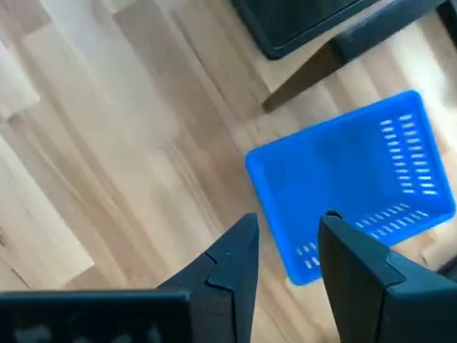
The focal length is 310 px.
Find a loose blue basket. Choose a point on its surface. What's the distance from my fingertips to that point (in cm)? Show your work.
Where the fingertips would meet: at (291, 225), depth ≈ 10.9 cm
Loose blue basket: at (355, 181), depth ≈ 31.4 cm
Forward = object depth - fingertip depth = 31.4 - 10.9 = 20.5 cm
Right of the fingertips ≈ 8.5 cm
Down from the fingertips ≈ -1.0 cm
Straight-line distance = sqrt(forward^2 + right^2 + down^2) = sqrt(20.5^2 + 8.5^2 + (-1.0)^2) = 22.2 cm
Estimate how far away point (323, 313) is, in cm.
31.9
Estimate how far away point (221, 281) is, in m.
0.061
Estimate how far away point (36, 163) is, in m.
0.264
